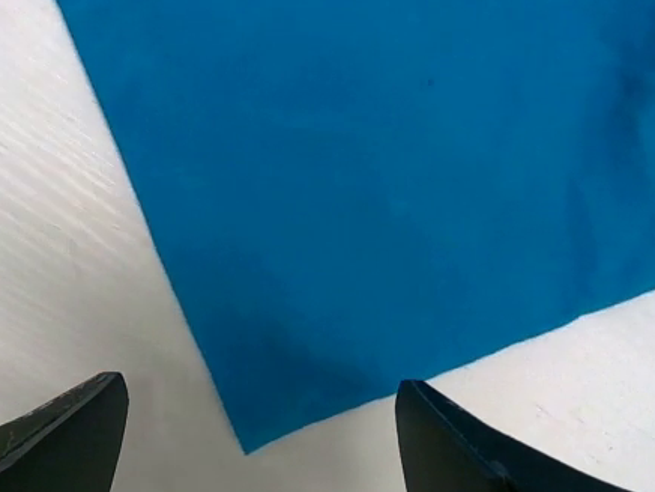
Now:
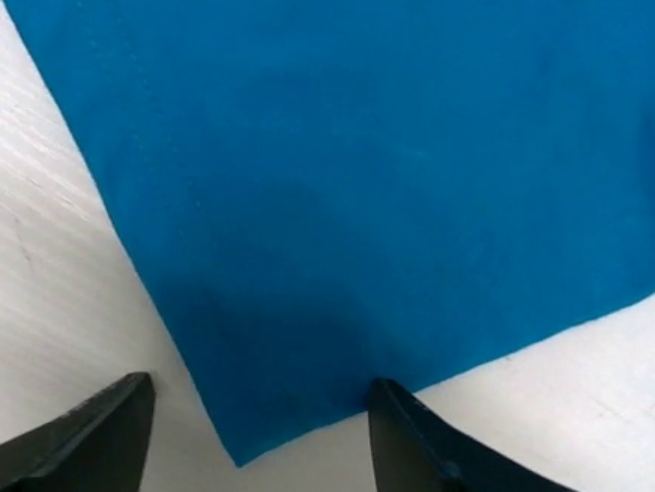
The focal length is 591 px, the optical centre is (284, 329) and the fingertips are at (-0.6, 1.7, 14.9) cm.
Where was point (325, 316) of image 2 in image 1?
[323, 327]
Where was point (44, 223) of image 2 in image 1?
[95, 245]
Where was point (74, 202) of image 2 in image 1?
[123, 229]
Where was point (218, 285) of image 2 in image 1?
[237, 298]
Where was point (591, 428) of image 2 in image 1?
[531, 426]
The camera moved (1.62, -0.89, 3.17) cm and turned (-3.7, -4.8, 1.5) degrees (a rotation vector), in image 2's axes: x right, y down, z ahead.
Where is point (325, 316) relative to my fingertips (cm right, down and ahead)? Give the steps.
Same point in image 1: (323, 327)
Lens distortion: small
With the camera's turn undone = (323, 327) rotated by (3.7, 4.8, -1.5) degrees = (373, 287)
Shift in x = 373 - 325 = 48 px
Pixels from centre = 373 - 284 = 89 px
Depth = (focal length * move right - pixels from centre * move ahead) / shift = (591 * 1.62 - 89 * 3.17) / 48 = (957.42 - 282.13) / 48 = 675.29 / 48 = 14.1 cm
Right of the camera = (x - centre x) * depth / focal length = (325 - 284) * 14.1 / 591 = 1.0 cm
Down from the camera = (y - centre y) * depth / focal length = (316 - 329) * 14.1 / 591 = -0.3 cm
Offset = (right, down, depth) - fingertips = (1.0, -0.3, 14.1) - (-0.6, 1.7, 14.9) = (1.6, -2.0, -0.8) cm
Between the fingers? no
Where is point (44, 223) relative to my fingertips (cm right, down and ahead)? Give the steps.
Same point in image 1: (95, 245)
Lens distortion: small
With the camera's turn undone = (95, 245) rotated by (3.7, 4.8, -1.5) degrees = (144, 212)
Shift in x = 144 - 44 = 100 px
Pixels from centre = 144 - 284 = -140 px
Depth = (focal length * move right - pixels from centre * move ahead) / shift = (591 * 1.62 - (-140) * 3.17) / 100 = (957.42 - (-443.8)) / 100 = 1401.22 / 100 = 14.0 cm
Right of the camera = (x - centre x) * depth / focal length = (44 - 284) * 14.0 / 591 = -5.7 cm
Down from the camera = (y - centre y) * depth / focal length = (223 - 329) * 14.0 / 591 = -2.5 cm
Offset = (right, down, depth) - fingertips = (-5.7, -2.5, 14.0) - (-0.6, 1.7, 14.9) = (-5.1, -4.2, -0.9) cm
Between the fingers? no
